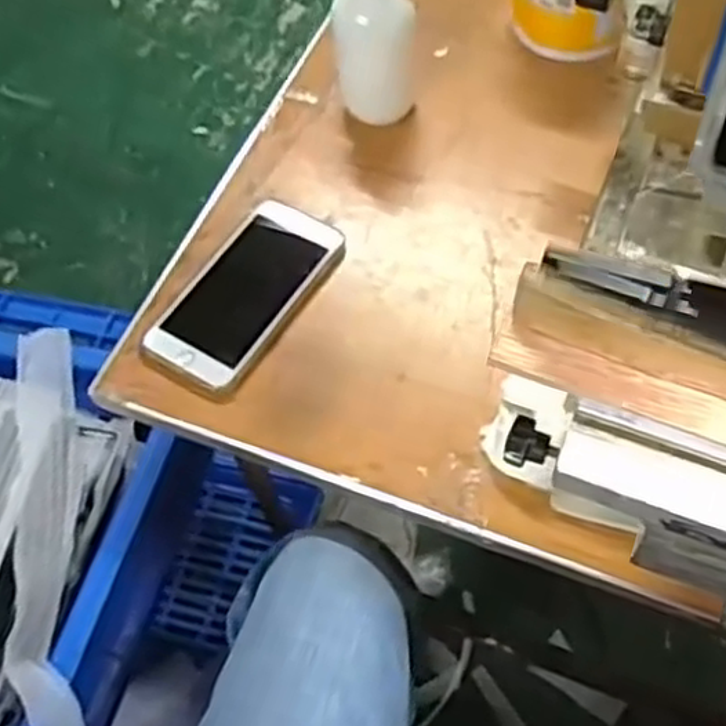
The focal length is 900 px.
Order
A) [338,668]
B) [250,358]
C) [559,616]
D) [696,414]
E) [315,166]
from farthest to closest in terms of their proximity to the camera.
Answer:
[559,616]
[315,166]
[250,358]
[338,668]
[696,414]

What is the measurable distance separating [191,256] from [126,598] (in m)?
0.30

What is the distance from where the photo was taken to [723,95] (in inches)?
6.59

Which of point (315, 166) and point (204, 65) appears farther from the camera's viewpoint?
point (204, 65)

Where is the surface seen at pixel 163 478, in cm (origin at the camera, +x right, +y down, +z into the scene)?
(-15.7, 9.1, 73.4)

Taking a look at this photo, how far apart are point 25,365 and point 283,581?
26.0 cm

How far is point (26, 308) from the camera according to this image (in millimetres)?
991

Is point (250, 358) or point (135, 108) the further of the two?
point (135, 108)

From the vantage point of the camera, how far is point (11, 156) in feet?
5.45

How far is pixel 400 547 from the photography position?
106.8 cm

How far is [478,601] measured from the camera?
48.58 inches

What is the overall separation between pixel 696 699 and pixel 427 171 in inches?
30.81

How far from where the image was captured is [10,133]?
1729 millimetres

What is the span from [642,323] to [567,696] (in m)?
0.94

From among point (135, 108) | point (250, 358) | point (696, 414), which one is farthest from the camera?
point (135, 108)

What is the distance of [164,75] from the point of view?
1.79 metres

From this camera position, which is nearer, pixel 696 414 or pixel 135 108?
pixel 696 414

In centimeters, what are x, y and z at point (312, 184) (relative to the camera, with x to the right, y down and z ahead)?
(-4.0, -14.6, 74.0)

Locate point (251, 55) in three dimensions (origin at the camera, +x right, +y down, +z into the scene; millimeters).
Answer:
(-215, -604, 1789)

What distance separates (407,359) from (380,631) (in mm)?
188

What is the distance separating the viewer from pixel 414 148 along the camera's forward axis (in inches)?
29.88

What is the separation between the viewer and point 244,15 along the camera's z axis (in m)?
1.85

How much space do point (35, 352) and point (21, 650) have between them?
0.21m
